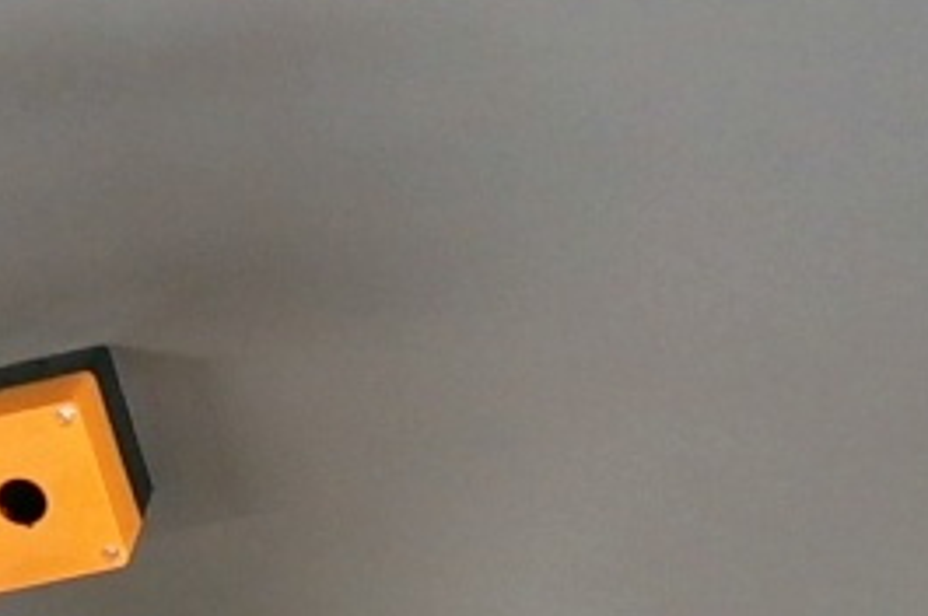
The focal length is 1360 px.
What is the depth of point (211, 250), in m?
0.605
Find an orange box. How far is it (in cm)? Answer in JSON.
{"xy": [40, 484], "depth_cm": 56.6}
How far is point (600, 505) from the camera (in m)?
0.637
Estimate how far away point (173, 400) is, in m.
0.625
